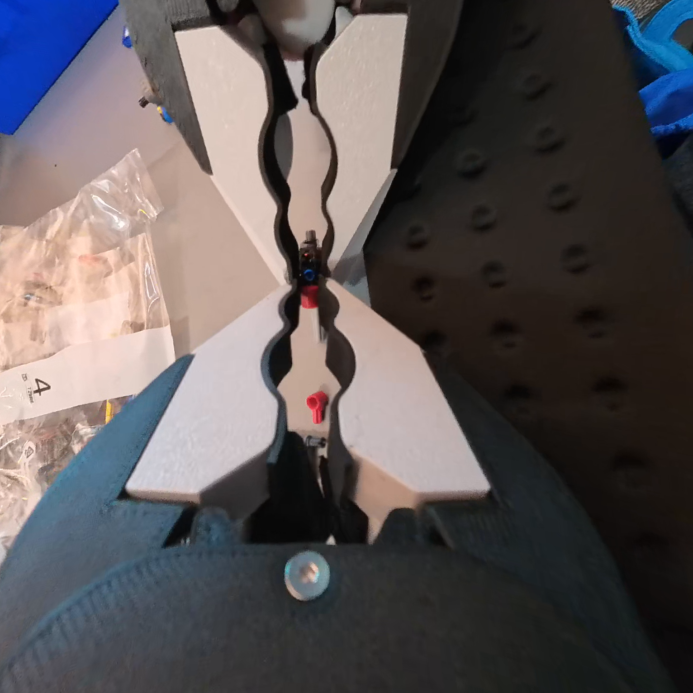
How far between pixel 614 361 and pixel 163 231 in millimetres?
267

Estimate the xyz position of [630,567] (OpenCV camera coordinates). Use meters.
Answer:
(0.078, 0.061, 0.116)

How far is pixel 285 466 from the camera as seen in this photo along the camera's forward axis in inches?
6.99

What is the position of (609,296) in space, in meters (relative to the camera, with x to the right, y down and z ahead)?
(0.079, -0.016, 0.120)

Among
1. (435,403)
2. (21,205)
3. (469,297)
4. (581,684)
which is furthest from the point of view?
(21,205)

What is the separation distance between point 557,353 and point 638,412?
0.083 feet

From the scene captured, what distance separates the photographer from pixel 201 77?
0.328 feet

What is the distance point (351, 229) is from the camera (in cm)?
13.4

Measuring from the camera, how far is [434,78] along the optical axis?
10.3cm

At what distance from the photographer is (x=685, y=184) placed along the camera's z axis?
24.0 cm

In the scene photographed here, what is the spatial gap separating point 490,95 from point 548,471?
0.13 m

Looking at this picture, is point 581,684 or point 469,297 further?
point 469,297

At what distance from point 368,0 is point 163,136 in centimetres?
23.4

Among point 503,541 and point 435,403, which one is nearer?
point 503,541

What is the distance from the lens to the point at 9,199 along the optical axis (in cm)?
39.1

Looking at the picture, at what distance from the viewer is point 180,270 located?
240 millimetres

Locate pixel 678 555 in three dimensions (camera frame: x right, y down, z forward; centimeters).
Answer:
(8.8, 5.5, 11.2)

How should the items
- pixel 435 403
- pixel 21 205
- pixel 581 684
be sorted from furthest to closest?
pixel 21 205 > pixel 435 403 > pixel 581 684

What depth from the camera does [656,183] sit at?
0.12m

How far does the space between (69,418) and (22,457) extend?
0.04m

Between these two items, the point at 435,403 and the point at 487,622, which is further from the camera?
the point at 435,403

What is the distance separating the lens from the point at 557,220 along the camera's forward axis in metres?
0.13

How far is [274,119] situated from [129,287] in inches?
7.98
